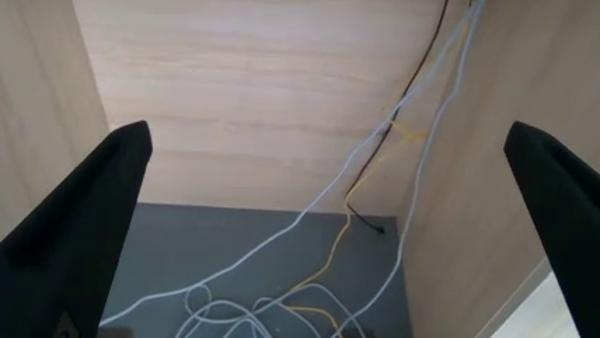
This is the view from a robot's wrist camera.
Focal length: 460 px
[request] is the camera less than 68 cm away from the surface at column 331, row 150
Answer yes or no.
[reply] no
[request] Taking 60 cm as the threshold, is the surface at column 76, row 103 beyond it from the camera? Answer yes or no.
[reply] yes
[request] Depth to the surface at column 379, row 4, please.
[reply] Somewhere near 85.9 cm.
